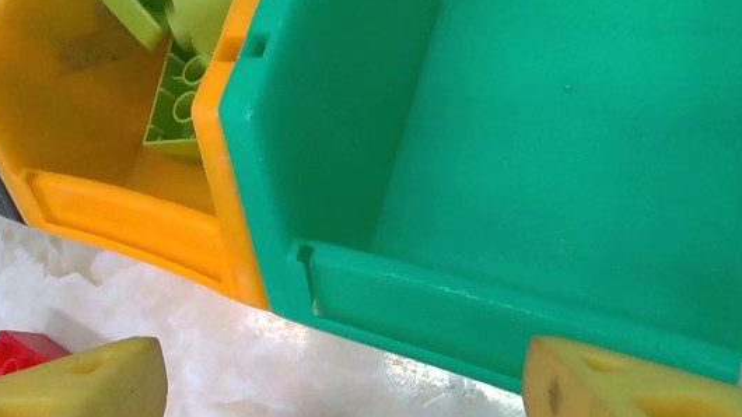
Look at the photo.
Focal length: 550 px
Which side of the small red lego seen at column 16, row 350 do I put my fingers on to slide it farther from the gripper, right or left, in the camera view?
Right

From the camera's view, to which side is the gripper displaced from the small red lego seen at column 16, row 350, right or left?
Right

